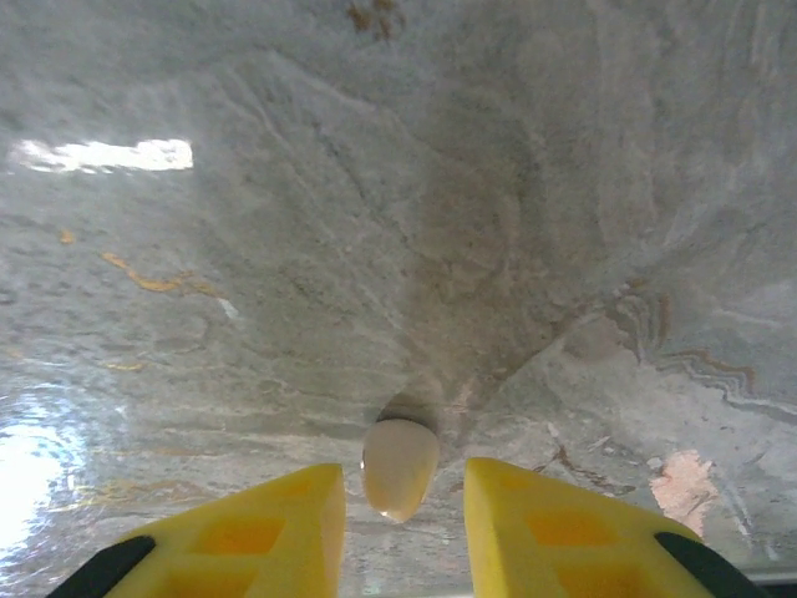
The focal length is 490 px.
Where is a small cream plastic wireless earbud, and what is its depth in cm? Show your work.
Location: (402, 449)
Edge pixels: (381, 512), (411, 421)
Span in the image = sqrt((411 - 381)^2 + (512 - 421)^2) = 96 px
Actual span: about 1.8 cm
Depth = focal length * actual span / span in the image = 490 * 1.8 / 96 = 9.2 cm
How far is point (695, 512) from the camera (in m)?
0.14
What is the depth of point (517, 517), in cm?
6.8
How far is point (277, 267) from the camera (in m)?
0.07
